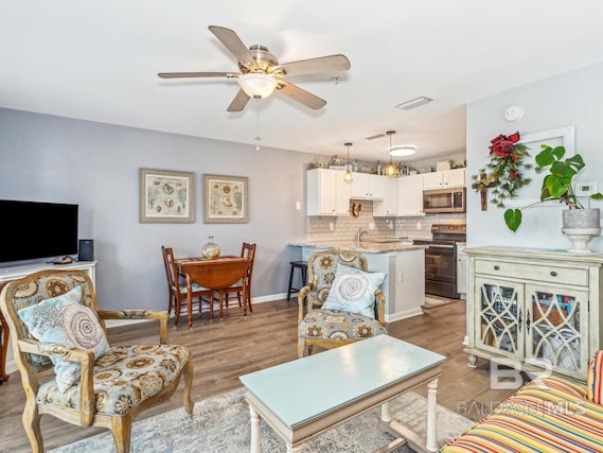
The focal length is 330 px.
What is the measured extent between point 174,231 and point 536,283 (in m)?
3.78

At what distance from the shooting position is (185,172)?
4246 millimetres

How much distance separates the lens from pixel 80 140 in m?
3.59

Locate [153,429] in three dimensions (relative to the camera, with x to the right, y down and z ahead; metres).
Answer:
(-0.87, 1.18, 1.92)

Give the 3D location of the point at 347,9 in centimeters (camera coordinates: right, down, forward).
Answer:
(24, -116, 177)

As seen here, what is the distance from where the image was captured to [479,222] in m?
3.11

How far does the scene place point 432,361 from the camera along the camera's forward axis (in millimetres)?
1743

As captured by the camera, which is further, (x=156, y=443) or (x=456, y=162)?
(x=456, y=162)

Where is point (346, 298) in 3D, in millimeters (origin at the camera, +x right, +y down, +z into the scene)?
(365, 595, 2738)

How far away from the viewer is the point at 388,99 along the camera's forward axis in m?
3.09

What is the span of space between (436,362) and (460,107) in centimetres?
262

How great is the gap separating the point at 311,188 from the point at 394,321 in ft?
7.90

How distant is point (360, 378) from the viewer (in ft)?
5.16

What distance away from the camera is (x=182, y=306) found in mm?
4281

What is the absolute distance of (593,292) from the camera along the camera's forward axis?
2077mm

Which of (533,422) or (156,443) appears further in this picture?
(156,443)

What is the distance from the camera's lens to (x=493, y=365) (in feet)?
9.07

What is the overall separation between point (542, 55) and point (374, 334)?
2.26 meters

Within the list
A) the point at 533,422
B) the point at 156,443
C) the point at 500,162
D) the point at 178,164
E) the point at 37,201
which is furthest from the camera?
the point at 178,164

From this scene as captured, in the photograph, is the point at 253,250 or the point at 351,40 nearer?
the point at 351,40

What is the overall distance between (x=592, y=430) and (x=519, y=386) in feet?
4.42

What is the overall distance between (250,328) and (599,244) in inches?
126

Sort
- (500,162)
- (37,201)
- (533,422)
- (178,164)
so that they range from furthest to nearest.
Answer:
(178,164)
(37,201)
(500,162)
(533,422)
